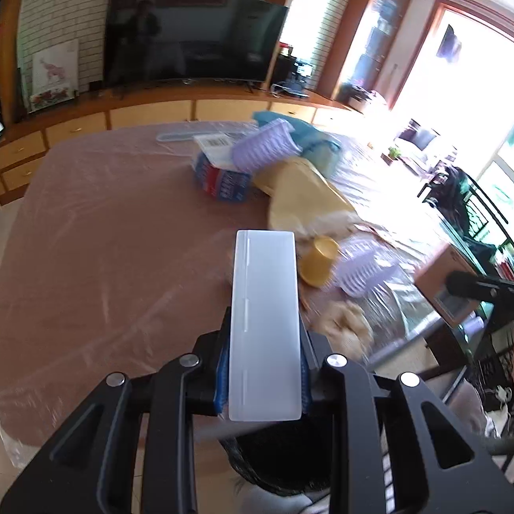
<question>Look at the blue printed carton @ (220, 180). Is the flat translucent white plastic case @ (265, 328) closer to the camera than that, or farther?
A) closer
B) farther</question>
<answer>A) closer</answer>
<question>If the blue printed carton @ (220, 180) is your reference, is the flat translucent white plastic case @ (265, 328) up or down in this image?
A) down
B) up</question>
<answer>A) down</answer>
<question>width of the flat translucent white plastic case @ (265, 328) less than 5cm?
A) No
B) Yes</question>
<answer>B) Yes</answer>
